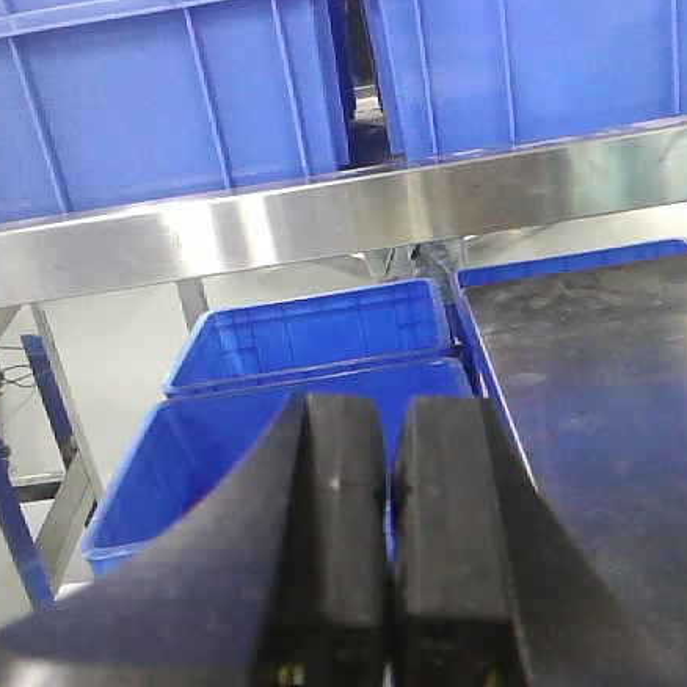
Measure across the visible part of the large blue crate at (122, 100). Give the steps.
Physical size: about 15.3 cm
Endpoints: (106, 0), (138, 200)
Apparent size = sqrt((138 - 106)^2 + (200 - 0)^2) = 203 px
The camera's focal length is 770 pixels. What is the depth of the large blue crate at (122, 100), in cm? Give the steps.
Depth = focal length * physical size / apparent size = 770 * 15.3 / 203 = 58.0 cm
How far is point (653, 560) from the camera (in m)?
0.313
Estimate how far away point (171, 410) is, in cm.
104.8
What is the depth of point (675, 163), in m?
0.589
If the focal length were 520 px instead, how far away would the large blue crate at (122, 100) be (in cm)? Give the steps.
Depth = focal length * physical size / apparent size = 520 * 15.3 / 203 = 39.2 cm
